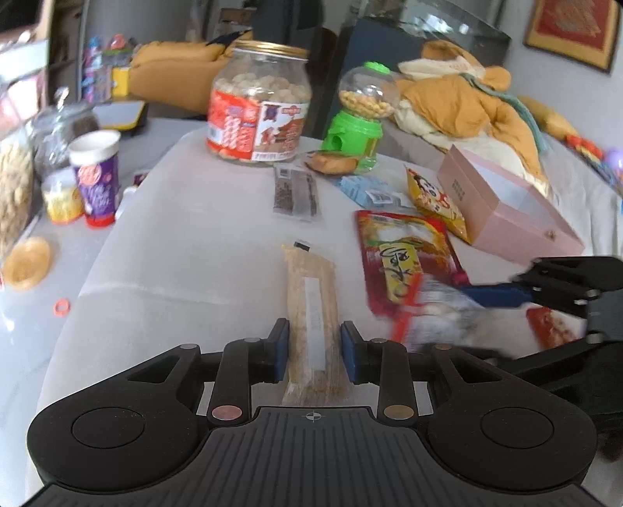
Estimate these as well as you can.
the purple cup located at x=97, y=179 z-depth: 11.6 inches
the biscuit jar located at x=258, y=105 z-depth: 10.4 inches
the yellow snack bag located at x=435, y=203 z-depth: 11.6 inches
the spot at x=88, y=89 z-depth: 64.7 inches
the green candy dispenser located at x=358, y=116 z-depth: 14.0 inches
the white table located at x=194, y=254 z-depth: 7.7 inches
